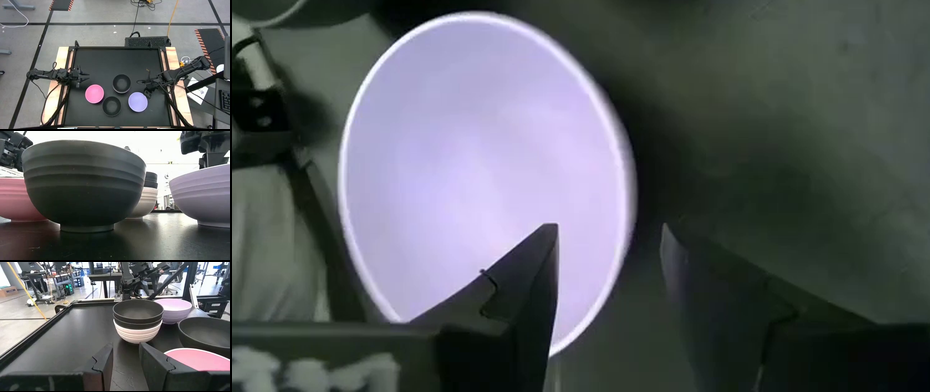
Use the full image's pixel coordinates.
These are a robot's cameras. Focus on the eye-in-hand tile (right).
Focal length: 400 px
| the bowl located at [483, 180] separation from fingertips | 14.0 centimeters |
